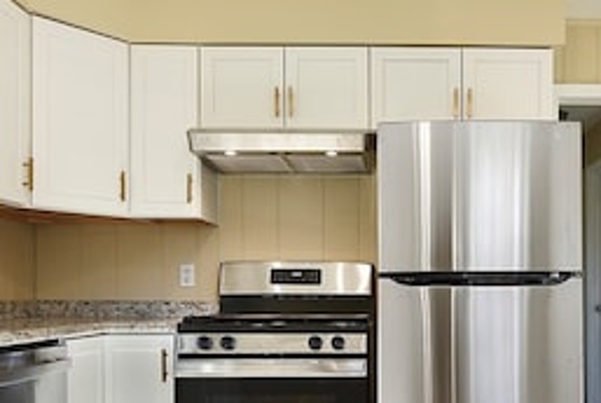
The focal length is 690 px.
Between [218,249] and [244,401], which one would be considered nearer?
[244,401]

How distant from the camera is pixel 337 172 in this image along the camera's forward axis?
3401mm

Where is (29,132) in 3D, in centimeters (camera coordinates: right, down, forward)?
(-102, -24, 295)

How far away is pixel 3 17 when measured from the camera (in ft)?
9.37

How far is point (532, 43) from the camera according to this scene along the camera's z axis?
9.98ft

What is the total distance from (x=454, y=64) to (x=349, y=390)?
1.49m

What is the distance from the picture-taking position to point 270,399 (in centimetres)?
265

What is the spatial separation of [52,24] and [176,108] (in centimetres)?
55

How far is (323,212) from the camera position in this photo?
3.43 m

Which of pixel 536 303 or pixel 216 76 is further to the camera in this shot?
pixel 216 76

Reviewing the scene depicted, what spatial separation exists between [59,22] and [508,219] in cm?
198

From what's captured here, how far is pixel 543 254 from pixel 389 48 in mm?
1251

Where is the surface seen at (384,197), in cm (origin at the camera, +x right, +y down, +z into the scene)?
(31, -1, 247)

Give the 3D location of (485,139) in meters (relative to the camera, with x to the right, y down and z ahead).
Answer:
(0.66, -0.21, 2.41)

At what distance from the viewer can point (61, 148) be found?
3032mm

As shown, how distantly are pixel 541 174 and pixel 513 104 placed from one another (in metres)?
0.75

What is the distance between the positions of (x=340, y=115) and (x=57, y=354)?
4.89 feet

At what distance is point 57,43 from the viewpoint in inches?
121

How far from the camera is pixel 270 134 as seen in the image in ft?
9.83

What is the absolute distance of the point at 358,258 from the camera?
3.38 meters
